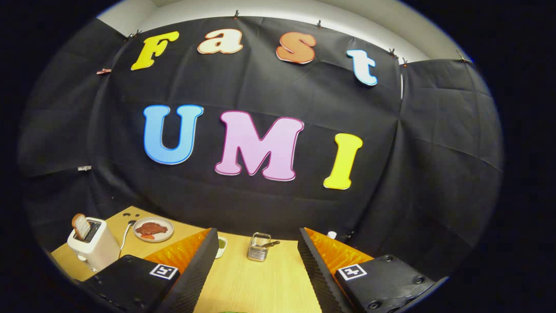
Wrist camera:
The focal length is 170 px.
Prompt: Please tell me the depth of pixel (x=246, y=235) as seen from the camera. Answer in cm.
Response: That's 74.4 cm.

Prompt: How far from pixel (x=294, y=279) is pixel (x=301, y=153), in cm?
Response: Straight line: 58.5 cm.

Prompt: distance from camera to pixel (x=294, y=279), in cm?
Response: Around 42.8 cm.

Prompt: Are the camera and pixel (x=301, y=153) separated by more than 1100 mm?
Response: No

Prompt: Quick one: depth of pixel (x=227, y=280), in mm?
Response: 379 mm from the camera.

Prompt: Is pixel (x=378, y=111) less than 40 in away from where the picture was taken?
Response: Yes

